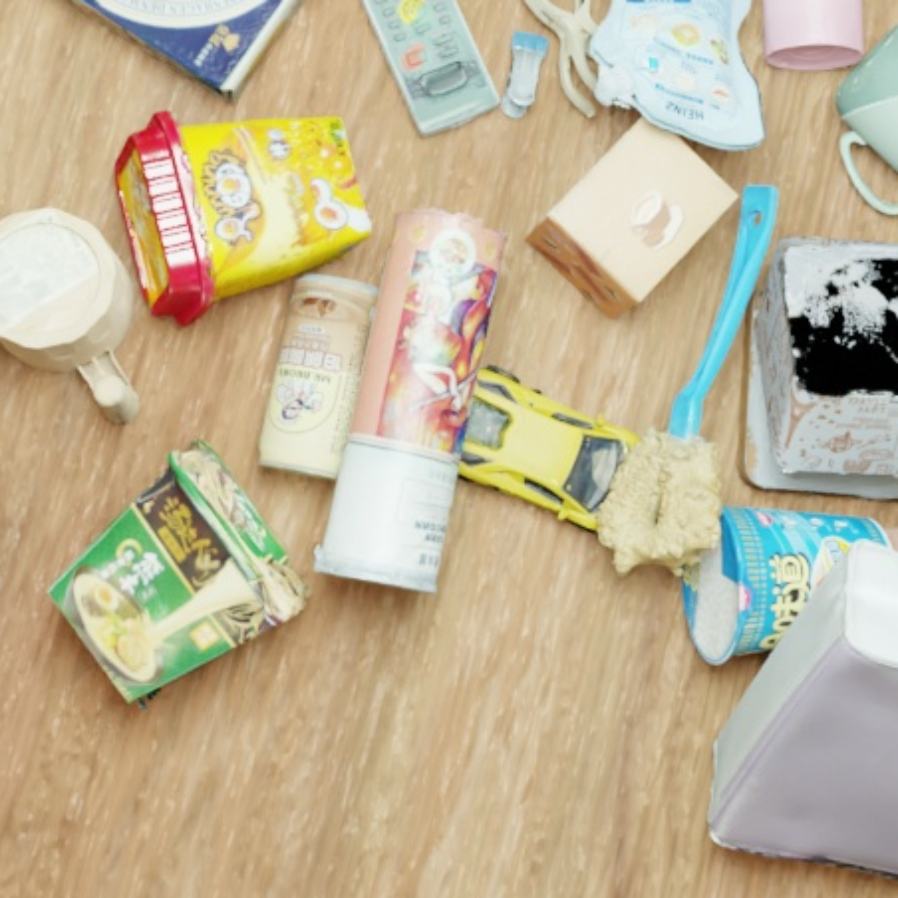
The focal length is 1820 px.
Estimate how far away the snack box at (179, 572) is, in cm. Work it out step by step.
Edges: (79, 639), (257, 509)
Real size parallel to the image plane: about 12.5 cm
Apparent size = sqrt((257 - 79)^2 + (639 - 509)^2) = 220 px
Depth = focal length * real size / apparent size = 1820 * 12.5 / 220 = 103.4 cm
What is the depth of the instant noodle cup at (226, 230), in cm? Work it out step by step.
Edges: (124, 219), (371, 219)
Real size parallel to the image plane: about 14.6 cm
Apparent size = 371 - 124 = 247 px
Depth = focal length * real size / apparent size = 1820 * 14.6 / 247 = 107.6 cm
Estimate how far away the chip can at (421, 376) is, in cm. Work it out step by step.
Edges: (446, 210), (370, 583)
Real size parallel to the image plane: about 22.1 cm
Apparent size = sqrt((446 - 370)^2 + (583 - 210)^2) = 381 px
Depth = focal length * real size / apparent size = 1820 * 22.1 / 381 = 105.6 cm
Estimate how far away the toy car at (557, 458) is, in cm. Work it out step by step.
Edges: (468, 416), (613, 480)
Real size parallel to the image plane: about 9.7 cm
Apparent size = sqrt((613 - 468)^2 + (480 - 416)^2) = 158 px
Depth = focal length * real size / apparent size = 1820 * 9.7 / 158 = 111.7 cm
